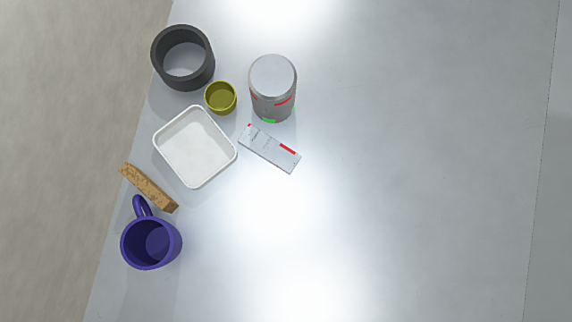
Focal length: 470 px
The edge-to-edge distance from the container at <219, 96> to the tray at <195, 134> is 6 mm.
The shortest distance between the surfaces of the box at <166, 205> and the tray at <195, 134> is 29 mm.
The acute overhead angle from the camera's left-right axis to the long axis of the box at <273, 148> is 32°.
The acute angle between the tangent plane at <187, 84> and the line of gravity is 1°.
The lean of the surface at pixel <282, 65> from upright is 89°.
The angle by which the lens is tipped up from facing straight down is 11°.
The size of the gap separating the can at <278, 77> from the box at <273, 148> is 17 mm.
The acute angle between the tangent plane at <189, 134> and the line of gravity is 90°.
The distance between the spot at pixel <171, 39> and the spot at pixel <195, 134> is 153 mm.
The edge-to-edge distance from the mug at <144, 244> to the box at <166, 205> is 5 mm.
